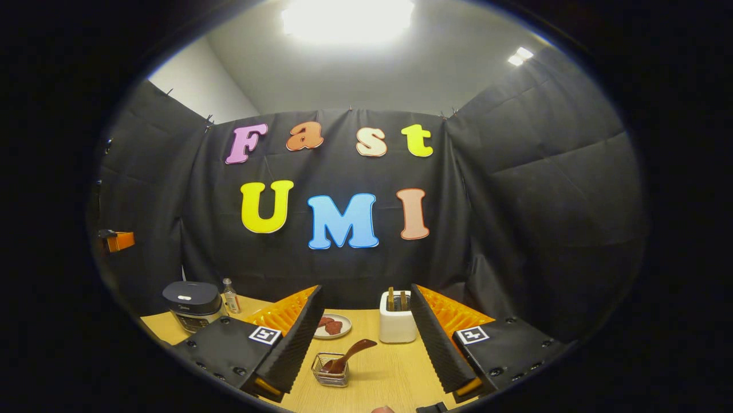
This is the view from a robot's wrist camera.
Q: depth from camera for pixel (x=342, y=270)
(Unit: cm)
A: 91.3
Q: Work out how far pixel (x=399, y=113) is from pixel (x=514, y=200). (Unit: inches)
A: 40.9
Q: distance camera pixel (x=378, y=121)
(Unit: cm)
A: 114.7
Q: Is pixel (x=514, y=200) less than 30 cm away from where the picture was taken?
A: no
